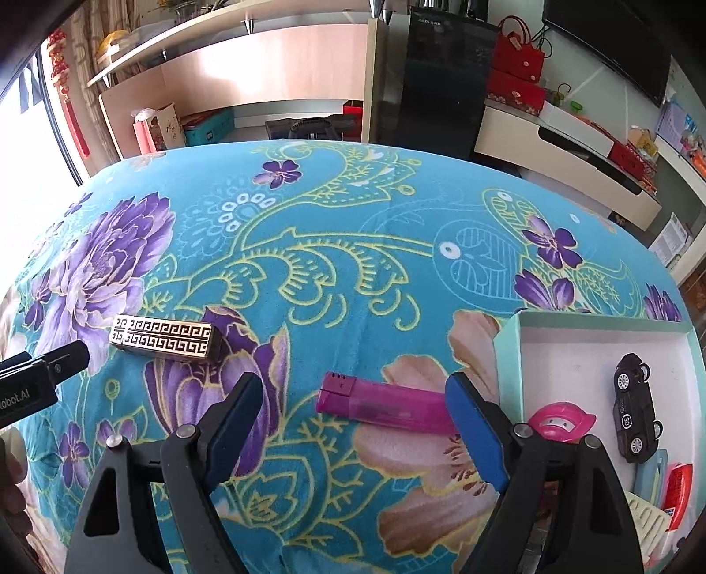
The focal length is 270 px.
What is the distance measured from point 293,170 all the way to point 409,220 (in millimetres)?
114

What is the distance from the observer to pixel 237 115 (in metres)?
1.25

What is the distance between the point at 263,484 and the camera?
0.332 ft

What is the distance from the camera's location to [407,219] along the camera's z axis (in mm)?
185

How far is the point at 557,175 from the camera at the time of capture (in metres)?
0.89

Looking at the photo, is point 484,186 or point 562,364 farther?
point 484,186

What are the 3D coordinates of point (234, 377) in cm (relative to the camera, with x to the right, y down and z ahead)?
(-6.3, 3.9, 13.1)

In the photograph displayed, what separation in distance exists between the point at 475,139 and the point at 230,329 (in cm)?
117.8

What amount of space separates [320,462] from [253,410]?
1.60 inches

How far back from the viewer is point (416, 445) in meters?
0.11

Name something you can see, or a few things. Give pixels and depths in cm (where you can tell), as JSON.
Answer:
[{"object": "black toy car", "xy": [636, 408]}, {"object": "floral cloth", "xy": [308, 230], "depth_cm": 17.9}]

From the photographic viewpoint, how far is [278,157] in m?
0.23

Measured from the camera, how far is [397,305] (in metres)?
0.15

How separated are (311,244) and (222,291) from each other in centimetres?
6.5

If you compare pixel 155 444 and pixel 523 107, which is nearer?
pixel 155 444

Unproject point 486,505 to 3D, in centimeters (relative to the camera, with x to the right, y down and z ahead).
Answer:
(6.6, 9.8, 9.2)

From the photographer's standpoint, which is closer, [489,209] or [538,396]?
[538,396]

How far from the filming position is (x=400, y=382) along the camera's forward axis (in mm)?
129
